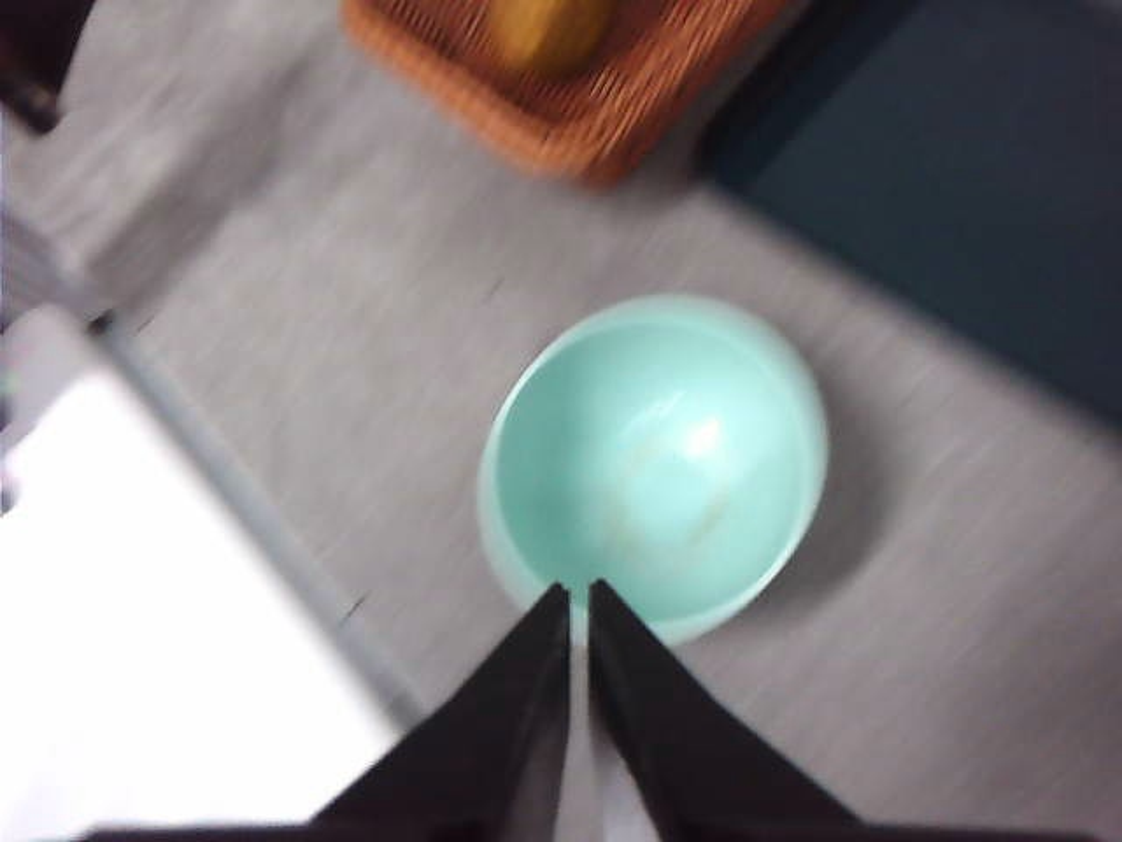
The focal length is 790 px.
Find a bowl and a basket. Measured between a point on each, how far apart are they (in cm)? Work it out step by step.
Bowl: pixel (653, 463), depth ≈ 33.4 cm
Basket: pixel (586, 127), depth ≈ 32.8 cm
Offset in the image plane ≈ 14.3 cm
Depth offset = 33.4 − 32.8 = 0.6 cm
Distance = √(offset in the image plane² + depth offset²) = √(14.3² + 0.6²) = 14.3 cm
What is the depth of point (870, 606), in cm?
29.2
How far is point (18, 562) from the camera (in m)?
0.411
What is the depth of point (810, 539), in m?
0.307
